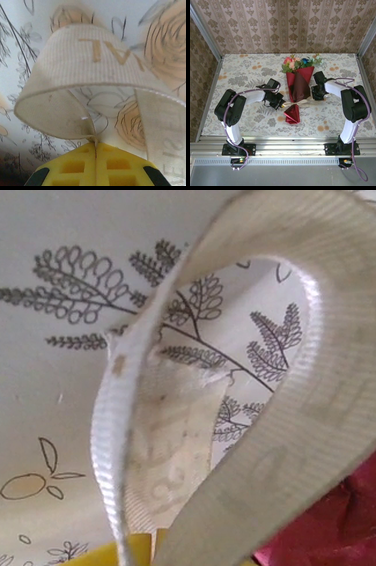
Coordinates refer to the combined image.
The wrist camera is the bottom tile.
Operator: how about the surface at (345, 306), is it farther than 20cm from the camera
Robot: nope
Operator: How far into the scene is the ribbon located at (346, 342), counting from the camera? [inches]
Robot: 2.7
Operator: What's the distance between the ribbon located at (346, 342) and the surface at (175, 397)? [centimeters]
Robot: 3.0
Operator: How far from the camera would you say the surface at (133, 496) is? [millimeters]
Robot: 93
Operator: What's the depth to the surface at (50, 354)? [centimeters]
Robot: 6.0
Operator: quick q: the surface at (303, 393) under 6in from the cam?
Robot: yep
